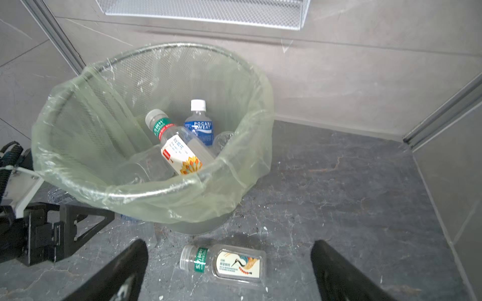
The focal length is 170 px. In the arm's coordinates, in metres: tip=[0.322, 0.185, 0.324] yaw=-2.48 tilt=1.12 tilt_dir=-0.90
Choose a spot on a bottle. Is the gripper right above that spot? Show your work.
Bottle: pixel (231, 266)
Going straight down, the gripper lands at: (230, 276)
Gap right in the image ≈ 0.002 m
Gap up in the image ≈ 0.015 m
Image right, in the arm's axes = (cos(yaw), sin(yaw)) = (cos(-2.48), sin(-2.48)) = (-0.789, -0.614)
Image up, in the arm's axes = (-sin(yaw), cos(yaw)) = (0.614, -0.789)
Move = gap right * image right + gap up * image up = 0.002 * (-0.789, -0.614) + 0.015 * (0.614, -0.789) = (0.008, -0.013) m
Goal = tip + move = (0.322, 0.185) + (0.008, -0.013) = (0.330, 0.172) m
Distance to move = sqrt(0.008^2 + (-0.013)^2) = 0.015 m
Lined up (within 0.02 m)? 0.015 < 0.02, so yes
